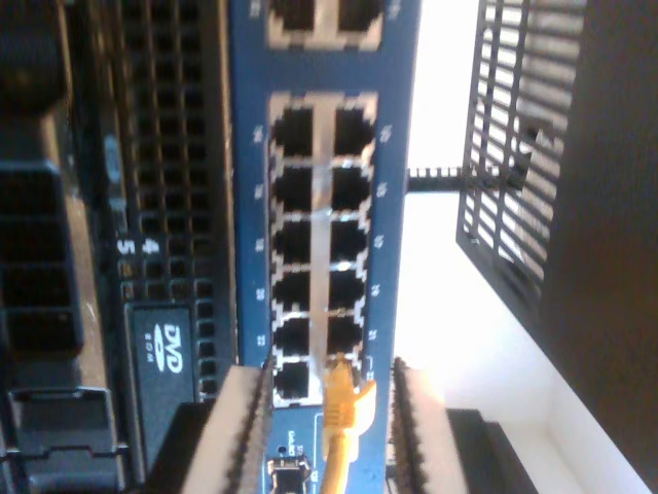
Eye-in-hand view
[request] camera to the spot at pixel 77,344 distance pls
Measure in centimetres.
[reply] Roughly 15.2cm from the viewpoint.
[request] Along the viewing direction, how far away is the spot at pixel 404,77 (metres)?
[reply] About 0.152m from the camera.
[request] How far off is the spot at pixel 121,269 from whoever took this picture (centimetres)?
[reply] Approximately 15.0cm.
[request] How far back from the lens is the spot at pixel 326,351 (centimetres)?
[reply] Close to 18.1cm.
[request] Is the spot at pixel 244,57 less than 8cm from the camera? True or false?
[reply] false
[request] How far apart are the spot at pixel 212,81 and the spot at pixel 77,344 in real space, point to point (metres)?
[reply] approx 0.071m
